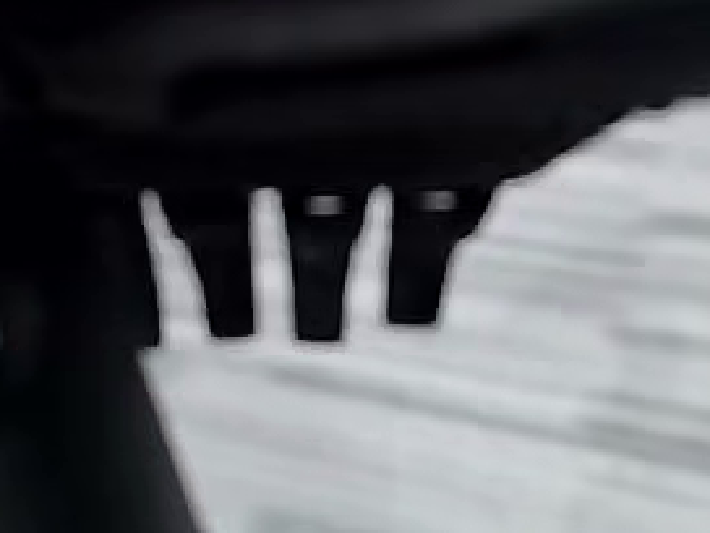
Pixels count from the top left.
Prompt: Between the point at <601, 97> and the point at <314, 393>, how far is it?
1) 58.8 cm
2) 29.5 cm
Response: 1) 58.8 cm

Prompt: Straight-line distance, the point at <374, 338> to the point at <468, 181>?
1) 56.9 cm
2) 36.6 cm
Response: 1) 56.9 cm

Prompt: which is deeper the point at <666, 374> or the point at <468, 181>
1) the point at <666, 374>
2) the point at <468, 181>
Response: 1) the point at <666, 374>

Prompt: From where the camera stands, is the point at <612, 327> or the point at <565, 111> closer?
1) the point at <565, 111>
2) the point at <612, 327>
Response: 1) the point at <565, 111>

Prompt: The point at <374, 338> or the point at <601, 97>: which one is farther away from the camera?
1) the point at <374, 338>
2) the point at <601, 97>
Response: 1) the point at <374, 338>

